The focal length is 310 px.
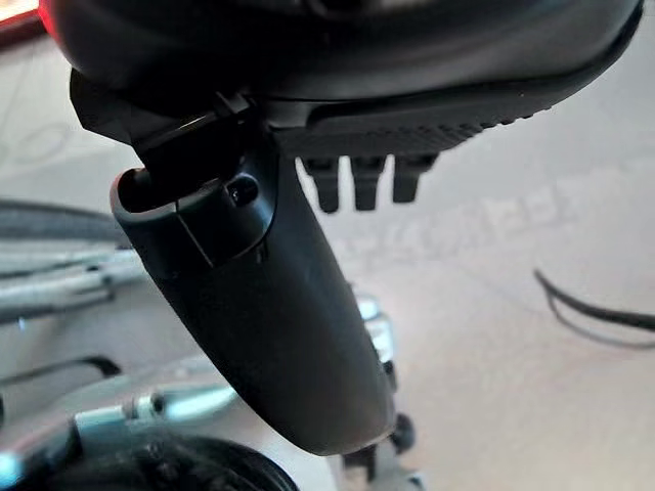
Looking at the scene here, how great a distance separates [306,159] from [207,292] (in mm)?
40

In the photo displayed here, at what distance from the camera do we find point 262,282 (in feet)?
0.209

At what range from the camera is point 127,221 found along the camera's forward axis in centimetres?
5.9

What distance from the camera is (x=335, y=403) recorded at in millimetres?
88

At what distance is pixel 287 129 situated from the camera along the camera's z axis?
0.205 ft

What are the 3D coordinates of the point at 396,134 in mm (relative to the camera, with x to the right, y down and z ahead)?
(16, -28, 71)

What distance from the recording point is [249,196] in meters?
0.058

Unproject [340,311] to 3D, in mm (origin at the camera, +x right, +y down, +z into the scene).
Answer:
(3, 14, 77)

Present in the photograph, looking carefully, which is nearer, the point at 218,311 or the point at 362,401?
the point at 218,311

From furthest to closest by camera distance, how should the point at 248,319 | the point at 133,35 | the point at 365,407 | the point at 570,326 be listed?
the point at 570,326 > the point at 365,407 > the point at 248,319 > the point at 133,35

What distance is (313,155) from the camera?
7.6 centimetres

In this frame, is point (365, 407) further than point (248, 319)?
Yes

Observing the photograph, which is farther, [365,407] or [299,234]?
[365,407]

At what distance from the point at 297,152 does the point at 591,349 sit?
0.362 m

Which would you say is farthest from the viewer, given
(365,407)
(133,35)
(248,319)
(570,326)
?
(570,326)

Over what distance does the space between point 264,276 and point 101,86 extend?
1.80 inches

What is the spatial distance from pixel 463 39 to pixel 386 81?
0.041 ft

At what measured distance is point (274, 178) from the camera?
0.060m

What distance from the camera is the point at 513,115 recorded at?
6.8 cm

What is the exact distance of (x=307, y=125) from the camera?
6.1 centimetres

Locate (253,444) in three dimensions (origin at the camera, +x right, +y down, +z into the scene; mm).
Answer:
(-35, 90, 148)

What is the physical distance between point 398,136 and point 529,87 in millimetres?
26

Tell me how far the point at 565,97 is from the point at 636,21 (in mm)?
17
